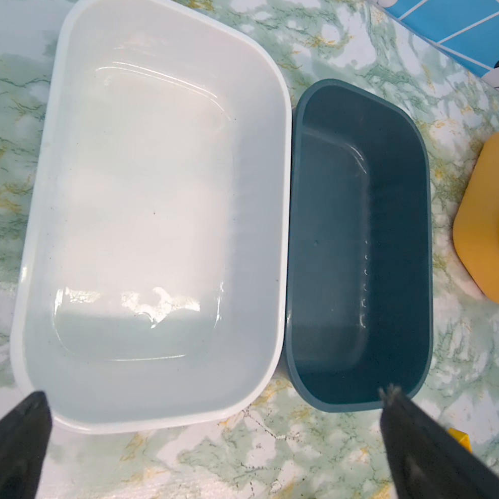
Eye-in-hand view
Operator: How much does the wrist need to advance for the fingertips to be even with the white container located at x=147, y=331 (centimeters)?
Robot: Approximately 12.9 centimeters.
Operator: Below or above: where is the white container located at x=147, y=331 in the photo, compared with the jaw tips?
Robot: Above.
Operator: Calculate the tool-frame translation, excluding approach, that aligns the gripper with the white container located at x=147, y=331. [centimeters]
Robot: 4.7 centimeters to the left and 9.9 centimeters down.
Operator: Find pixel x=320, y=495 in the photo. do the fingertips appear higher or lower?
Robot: Higher.
